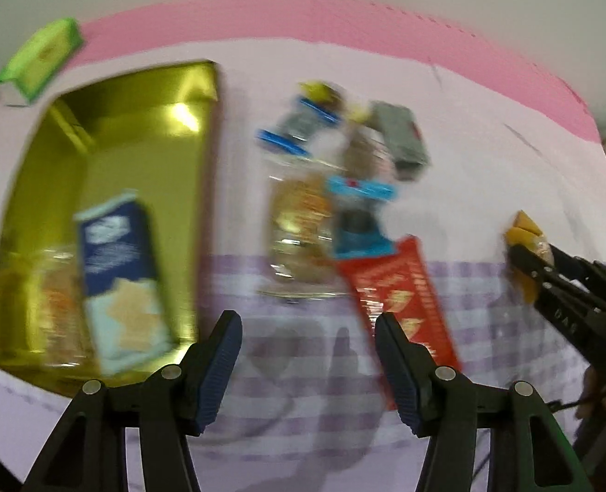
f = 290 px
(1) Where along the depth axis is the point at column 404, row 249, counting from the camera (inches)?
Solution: 7.5 in
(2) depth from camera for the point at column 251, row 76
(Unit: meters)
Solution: 0.238 m
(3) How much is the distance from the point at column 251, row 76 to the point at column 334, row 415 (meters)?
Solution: 0.294 m
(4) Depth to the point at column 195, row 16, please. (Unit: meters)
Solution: 0.268 m
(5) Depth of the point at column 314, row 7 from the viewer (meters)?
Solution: 0.287 m
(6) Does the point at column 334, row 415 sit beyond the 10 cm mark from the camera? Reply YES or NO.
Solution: YES
